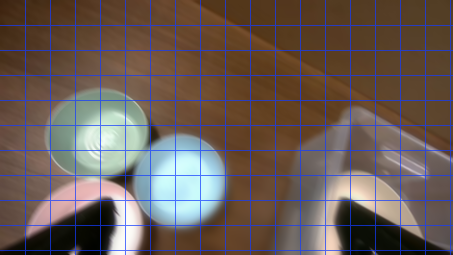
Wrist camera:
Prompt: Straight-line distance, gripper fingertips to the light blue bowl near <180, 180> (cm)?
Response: 26.5 cm.

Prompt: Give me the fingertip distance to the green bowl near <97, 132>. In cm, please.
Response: 31.0 cm.

